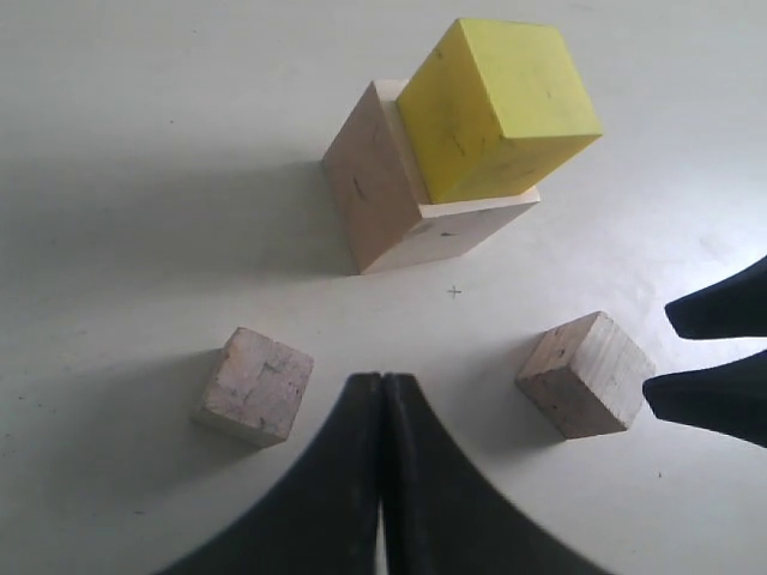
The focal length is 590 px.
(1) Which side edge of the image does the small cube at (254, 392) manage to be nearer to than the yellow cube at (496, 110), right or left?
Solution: Left.
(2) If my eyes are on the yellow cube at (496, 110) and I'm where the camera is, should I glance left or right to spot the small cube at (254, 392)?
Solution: Left.
